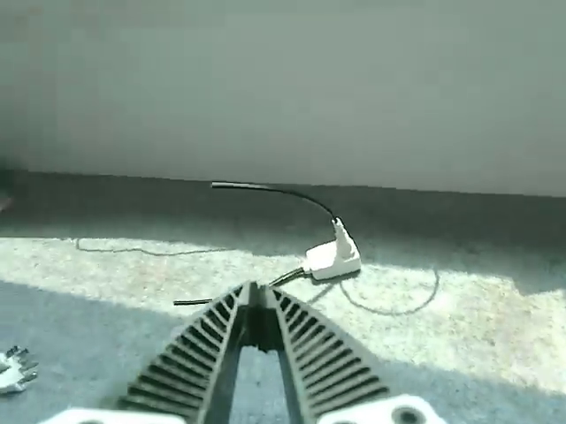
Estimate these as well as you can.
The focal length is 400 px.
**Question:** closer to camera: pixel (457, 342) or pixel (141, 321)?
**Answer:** Pixel (457, 342)

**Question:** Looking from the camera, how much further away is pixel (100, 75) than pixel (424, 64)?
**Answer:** 10.4 centimetres

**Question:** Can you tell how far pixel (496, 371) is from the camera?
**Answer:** 30.3 centimetres

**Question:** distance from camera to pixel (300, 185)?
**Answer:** 51.6 centimetres

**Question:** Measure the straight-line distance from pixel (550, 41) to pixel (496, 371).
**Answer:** 27.9 centimetres

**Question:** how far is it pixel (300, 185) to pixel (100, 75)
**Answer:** 27.7 centimetres

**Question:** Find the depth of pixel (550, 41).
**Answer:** 34.1 centimetres

